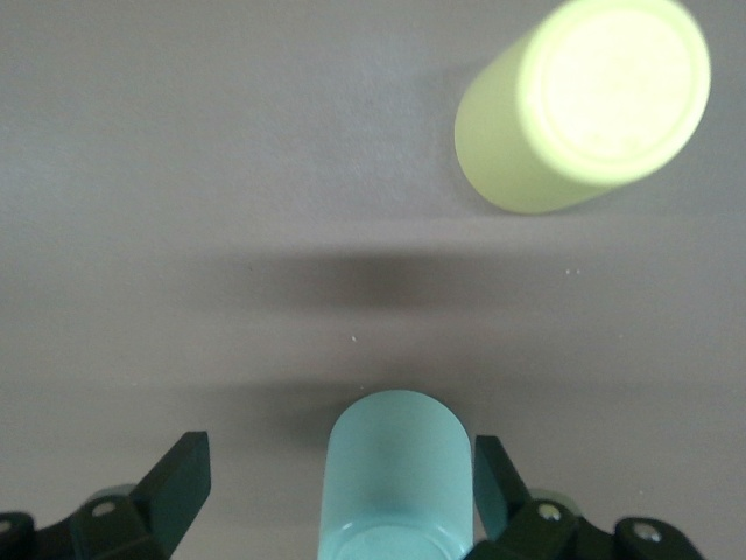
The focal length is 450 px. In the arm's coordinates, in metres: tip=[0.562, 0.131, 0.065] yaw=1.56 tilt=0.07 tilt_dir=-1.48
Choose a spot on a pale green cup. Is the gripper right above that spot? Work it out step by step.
Pale green cup: pixel (396, 473)
Going straight down, the gripper lands at: (362, 380)
Error right in the image ≈ 0.018 m
Error up in the image ≈ -0.017 m
Image right, in the arm's axes = (cos(yaw), sin(yaw)) = (cos(1.56), sin(1.56)) = (0.011, 1.000)
Image up, in the arm's axes = (-sin(yaw), cos(yaw)) = (-1.000, 0.011)
Move = error right * image right + error up * image up = 0.018 * (0.011, 1.000) + (-0.017) * (-1.000, 0.011) = (0.017, 0.018) m
Target = tip + move = (0.562, 0.131) + (0.017, 0.018) = (0.579, 0.149) m
Length of the move = sqrt(0.017^2 + 0.018^2) = 0.025 m
Lined up (within 0.02 m)? 0.025 >= 0.02, so no
